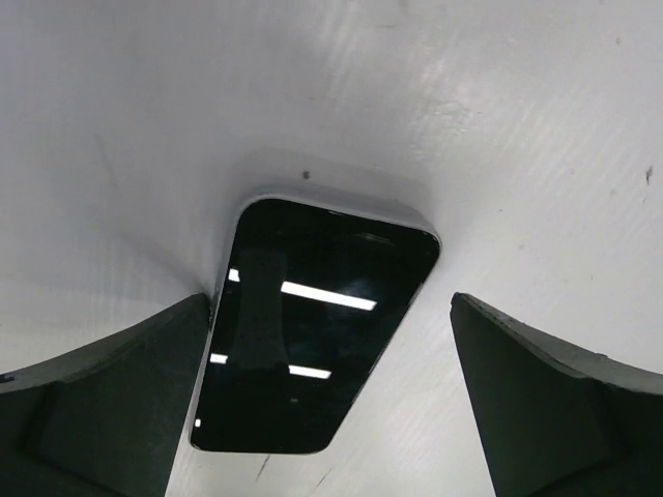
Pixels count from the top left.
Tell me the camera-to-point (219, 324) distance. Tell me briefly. I'd say 14.9 centimetres.
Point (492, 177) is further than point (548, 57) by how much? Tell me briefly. Depth difference is 2.2 centimetres.
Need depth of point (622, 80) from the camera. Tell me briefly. 12.5 centimetres, roughly.
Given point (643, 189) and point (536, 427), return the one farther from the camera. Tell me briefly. Point (643, 189) lies farther out.
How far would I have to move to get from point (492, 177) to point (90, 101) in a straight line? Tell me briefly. It comes to 12.4 centimetres.
